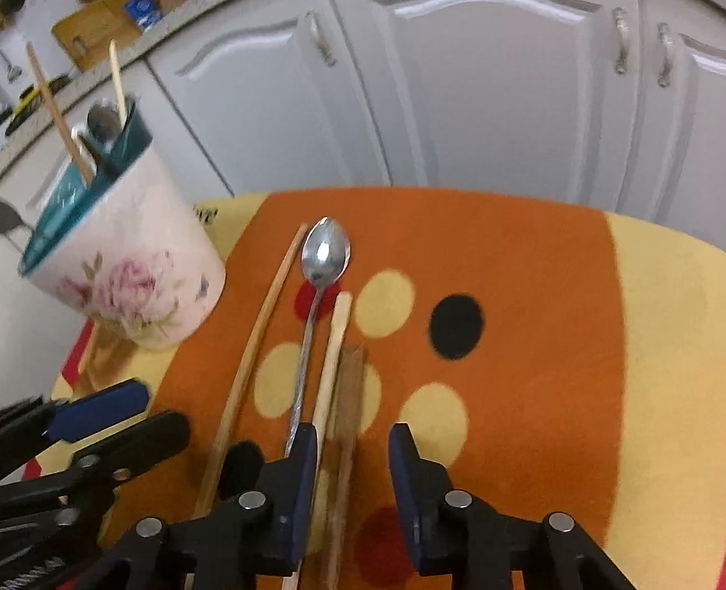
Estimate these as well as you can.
In the real scene, the point at 466,153 and the point at 169,430 are separated by 59.5 centimeters, point to point.
The point at 466,153 has a depth from the camera of 55.2 centimeters.
Measured in 3D, the distance from the point at 380,496 to the point at 288,239 is 17.8 centimeters.
Out of the point at 89,529 and the point at 260,153, the one further from the camera is the point at 260,153.
The distance from the point at 89,529 to the point at 421,565 is 9.4 centimeters.
The distance between the lens and the point at 380,496 is 12.3 centimeters.
Looking through the camera, the point at 421,565 is about 5.9 centimeters away.
